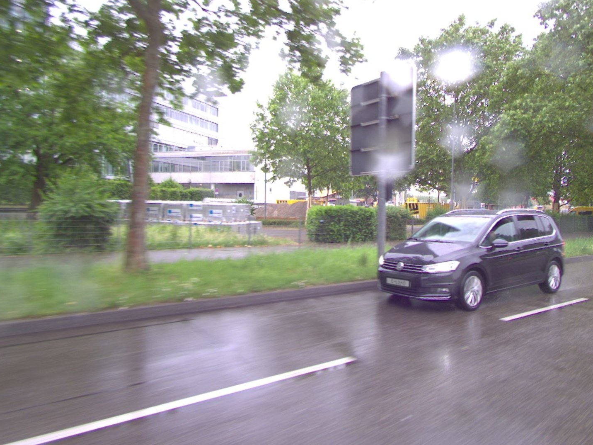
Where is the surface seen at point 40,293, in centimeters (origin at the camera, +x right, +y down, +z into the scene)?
(-394, 106, 666)

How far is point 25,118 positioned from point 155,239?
856cm

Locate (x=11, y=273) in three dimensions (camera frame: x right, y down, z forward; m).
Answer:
(-4.75, 0.82, 7.25)

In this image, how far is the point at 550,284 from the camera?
25.8ft

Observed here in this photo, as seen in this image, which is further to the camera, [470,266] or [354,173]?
[354,173]

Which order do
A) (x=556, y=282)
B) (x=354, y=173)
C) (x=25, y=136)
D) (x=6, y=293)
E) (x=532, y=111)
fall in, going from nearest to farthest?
(x=6, y=293), (x=556, y=282), (x=354, y=173), (x=25, y=136), (x=532, y=111)

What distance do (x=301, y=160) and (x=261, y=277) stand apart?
27745 mm

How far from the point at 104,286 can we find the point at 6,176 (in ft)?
58.5

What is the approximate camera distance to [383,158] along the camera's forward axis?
11.1 meters

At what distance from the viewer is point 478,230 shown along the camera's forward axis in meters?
8.40

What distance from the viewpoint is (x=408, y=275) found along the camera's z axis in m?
6.79

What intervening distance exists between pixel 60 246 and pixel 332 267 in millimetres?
9866

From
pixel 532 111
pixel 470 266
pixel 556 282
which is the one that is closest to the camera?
pixel 470 266

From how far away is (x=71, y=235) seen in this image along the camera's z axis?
14.4 meters

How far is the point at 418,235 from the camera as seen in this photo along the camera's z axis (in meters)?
7.89

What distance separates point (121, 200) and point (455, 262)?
1019 inches

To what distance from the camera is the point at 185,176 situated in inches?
2871

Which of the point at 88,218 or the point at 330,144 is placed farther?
the point at 330,144

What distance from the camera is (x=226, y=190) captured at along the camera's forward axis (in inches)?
2812

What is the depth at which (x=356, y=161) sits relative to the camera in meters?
12.5

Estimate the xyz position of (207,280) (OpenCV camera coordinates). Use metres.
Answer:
(-1.59, 1.00, 7.58)

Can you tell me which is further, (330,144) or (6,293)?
(330,144)

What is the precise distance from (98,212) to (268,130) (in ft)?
62.1
